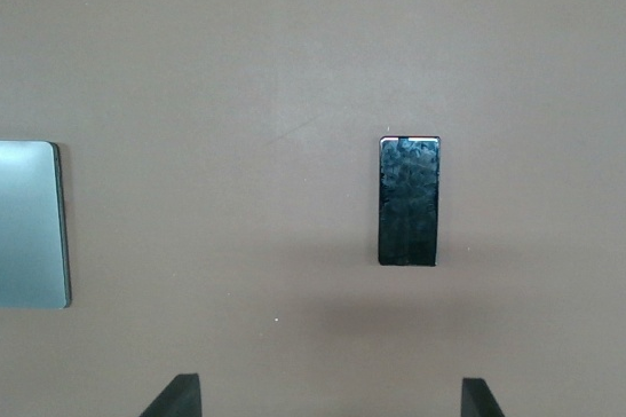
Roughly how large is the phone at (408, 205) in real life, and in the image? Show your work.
True span ~ 15.6 cm
Endpoints: (407, 265), (410, 136)
Apparent span = sqrt((410 - 407)**2 + (265 - 136)**2) = 129 px
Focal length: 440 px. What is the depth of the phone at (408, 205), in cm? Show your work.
Depth = focal length * true span / apparent span = 440 * 15.6 / 129 = 53.2 cm
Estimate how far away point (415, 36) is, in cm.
51.5
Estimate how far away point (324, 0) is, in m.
0.511
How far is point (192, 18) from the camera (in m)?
0.517
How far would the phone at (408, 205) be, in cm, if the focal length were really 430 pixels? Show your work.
Depth = focal length * true span / apparent span = 430 * 15.6 / 129 = 52.0 cm
